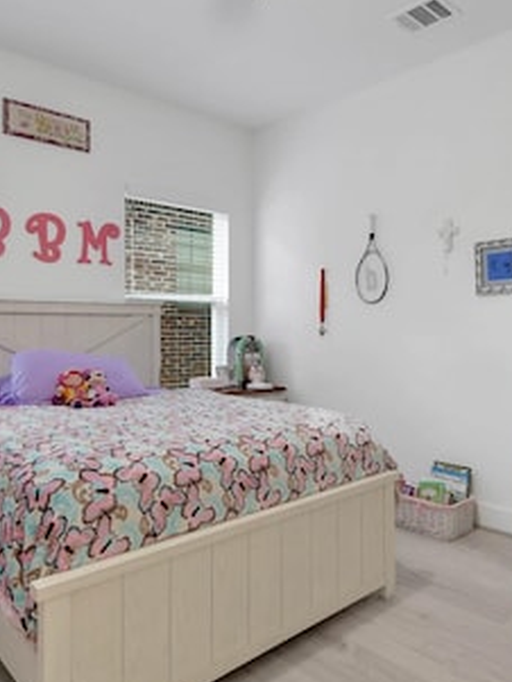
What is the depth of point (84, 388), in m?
2.832
